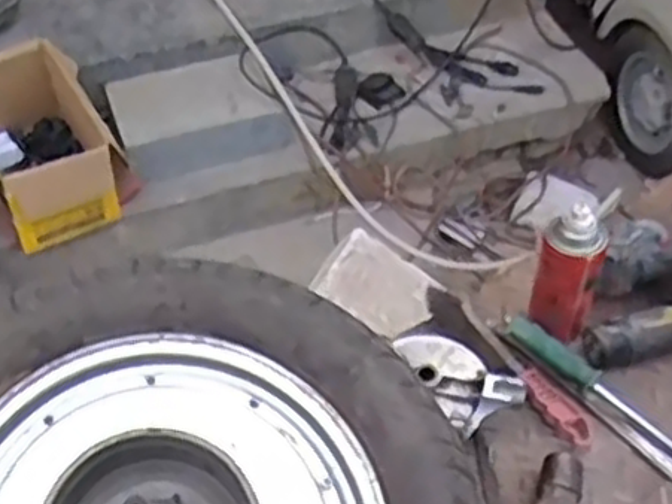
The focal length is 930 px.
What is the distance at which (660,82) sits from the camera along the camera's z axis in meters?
2.133

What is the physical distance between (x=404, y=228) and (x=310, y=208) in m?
0.197

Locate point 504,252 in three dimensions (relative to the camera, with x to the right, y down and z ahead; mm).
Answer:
(377, 2, 2118)

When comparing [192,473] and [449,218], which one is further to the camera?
[449,218]

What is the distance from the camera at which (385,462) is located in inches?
22.06

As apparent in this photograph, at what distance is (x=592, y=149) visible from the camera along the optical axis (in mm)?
2349

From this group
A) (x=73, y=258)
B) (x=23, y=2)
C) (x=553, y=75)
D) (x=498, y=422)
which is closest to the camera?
(x=498, y=422)

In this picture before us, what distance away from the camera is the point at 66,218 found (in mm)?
1642

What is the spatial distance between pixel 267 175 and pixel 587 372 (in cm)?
100.7

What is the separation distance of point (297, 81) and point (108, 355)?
1535mm

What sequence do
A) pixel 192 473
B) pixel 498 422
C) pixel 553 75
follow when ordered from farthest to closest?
1. pixel 553 75
2. pixel 498 422
3. pixel 192 473

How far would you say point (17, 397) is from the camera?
0.562 meters

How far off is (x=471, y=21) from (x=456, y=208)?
0.455 meters

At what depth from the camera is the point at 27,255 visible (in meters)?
1.681

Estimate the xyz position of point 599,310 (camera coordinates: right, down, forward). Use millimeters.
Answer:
(292, 66, 1054)

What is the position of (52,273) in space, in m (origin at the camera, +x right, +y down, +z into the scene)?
(-0.540, 0.041, 1.737)

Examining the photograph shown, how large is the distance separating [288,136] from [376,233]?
0.296 meters

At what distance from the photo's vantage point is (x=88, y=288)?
0.594 meters

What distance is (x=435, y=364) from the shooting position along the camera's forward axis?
93.5 cm

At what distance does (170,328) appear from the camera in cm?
59.0

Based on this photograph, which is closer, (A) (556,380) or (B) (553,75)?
(A) (556,380)

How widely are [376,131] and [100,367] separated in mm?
1408

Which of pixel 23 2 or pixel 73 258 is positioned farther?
pixel 23 2
